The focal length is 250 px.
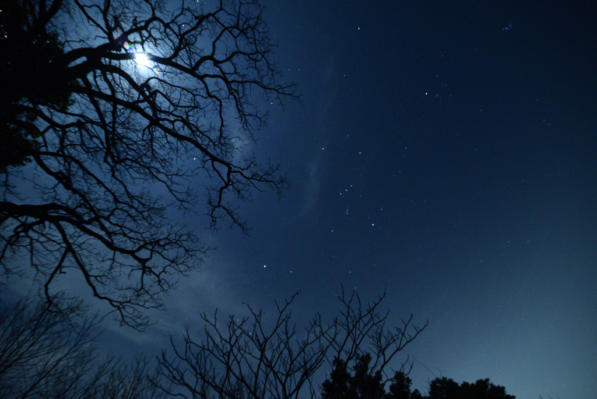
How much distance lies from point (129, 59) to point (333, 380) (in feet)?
21.0

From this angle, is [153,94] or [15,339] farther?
[15,339]

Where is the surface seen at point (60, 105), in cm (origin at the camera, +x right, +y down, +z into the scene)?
(-497, -195, 513)

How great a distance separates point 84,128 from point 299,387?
5.95 m

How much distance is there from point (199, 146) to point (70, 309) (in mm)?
4245

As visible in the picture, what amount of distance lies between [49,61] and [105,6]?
4.61 feet

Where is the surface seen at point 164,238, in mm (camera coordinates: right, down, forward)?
(-3064, 901, 5625)

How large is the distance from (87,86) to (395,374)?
6.67 metres

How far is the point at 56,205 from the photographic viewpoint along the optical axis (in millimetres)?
4969

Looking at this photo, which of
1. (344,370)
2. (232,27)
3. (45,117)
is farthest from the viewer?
(232,27)

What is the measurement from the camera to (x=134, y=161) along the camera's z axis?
5.00m

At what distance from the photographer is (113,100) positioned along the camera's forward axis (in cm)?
462

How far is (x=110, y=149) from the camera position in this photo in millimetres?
4773

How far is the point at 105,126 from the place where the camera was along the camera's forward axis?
4.55 m

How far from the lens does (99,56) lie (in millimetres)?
4453

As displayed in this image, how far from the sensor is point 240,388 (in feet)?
9.45

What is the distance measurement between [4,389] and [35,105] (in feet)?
30.6

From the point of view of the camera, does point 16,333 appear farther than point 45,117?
Yes

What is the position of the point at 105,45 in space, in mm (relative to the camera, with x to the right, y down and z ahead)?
(-3518, -2805, 4484)

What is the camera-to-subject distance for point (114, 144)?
4.62 metres

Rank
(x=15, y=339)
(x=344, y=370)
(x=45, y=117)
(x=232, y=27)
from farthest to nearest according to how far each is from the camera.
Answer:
(x=15, y=339), (x=232, y=27), (x=45, y=117), (x=344, y=370)

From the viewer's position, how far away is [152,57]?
505 cm
